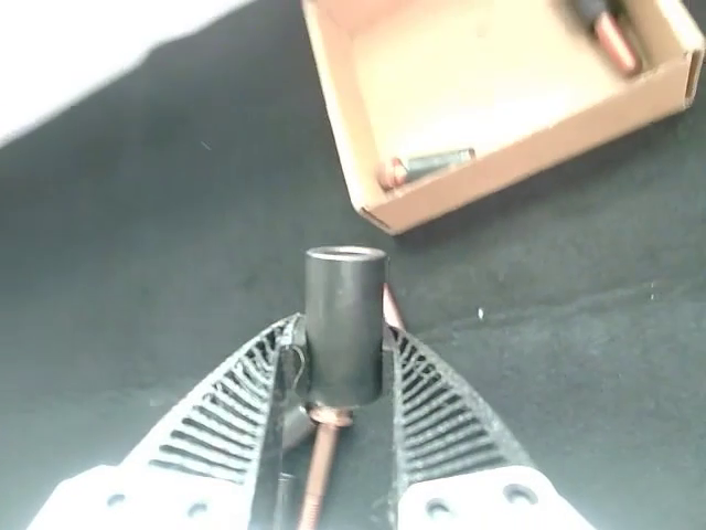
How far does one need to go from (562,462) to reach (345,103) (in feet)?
0.699

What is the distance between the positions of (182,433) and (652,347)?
199mm

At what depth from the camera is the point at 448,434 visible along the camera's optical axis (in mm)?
94

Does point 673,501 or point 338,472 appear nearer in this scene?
point 673,501

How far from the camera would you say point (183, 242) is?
37.6 cm

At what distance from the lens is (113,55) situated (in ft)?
1.530

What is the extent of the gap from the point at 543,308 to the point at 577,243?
35 millimetres

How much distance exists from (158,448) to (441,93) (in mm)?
258

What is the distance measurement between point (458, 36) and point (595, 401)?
21.1 cm

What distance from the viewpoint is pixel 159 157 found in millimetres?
423

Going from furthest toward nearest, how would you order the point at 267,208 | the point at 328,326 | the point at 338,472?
the point at 267,208 → the point at 338,472 → the point at 328,326

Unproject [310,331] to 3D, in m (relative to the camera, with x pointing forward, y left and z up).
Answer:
(0.123, 0.009, -0.018)

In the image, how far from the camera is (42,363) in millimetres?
432

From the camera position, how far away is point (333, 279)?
117 mm

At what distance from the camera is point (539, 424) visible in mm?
228

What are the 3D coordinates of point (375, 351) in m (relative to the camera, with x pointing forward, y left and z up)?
(0.122, -0.007, -0.023)

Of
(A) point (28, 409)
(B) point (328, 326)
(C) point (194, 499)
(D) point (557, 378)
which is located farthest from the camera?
(A) point (28, 409)

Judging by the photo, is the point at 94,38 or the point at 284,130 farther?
the point at 94,38

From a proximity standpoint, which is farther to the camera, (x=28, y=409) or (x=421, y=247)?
(x=28, y=409)

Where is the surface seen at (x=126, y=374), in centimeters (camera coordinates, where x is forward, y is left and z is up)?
(36.9, 16.3, -8.6)

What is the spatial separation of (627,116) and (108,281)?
1.250ft

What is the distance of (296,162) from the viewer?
339 millimetres

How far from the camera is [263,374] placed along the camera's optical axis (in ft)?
0.354
